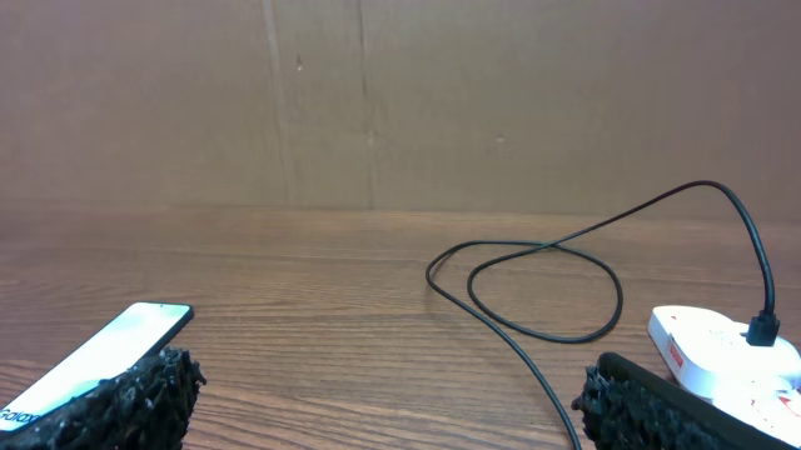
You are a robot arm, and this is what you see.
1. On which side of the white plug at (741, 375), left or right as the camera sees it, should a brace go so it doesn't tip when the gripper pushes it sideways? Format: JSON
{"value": "right"}
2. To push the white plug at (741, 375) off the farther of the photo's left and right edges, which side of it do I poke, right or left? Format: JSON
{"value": "right"}
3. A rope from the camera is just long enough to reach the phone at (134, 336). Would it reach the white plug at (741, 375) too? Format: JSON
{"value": "yes"}
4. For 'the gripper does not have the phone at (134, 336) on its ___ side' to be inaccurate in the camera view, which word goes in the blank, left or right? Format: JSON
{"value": "left"}
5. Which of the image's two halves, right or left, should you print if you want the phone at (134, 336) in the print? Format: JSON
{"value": "left"}
